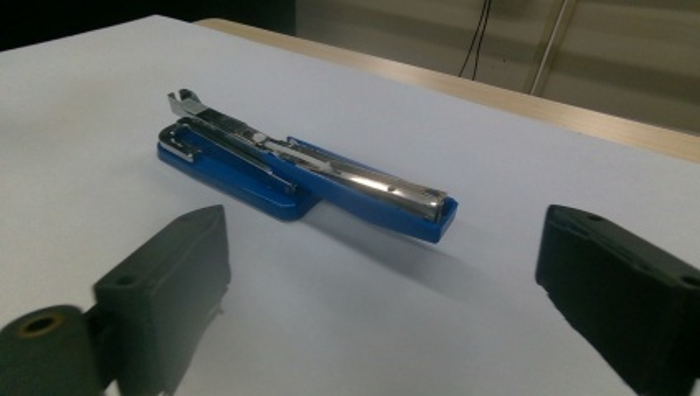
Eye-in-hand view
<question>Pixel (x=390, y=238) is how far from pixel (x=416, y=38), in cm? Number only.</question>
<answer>135.9</answer>
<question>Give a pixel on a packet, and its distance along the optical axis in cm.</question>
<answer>No packet in view</answer>
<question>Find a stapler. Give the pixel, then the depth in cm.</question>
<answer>(x=306, y=174), 20.1 cm</answer>
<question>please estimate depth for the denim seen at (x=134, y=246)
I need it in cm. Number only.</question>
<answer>Denim not visible</answer>
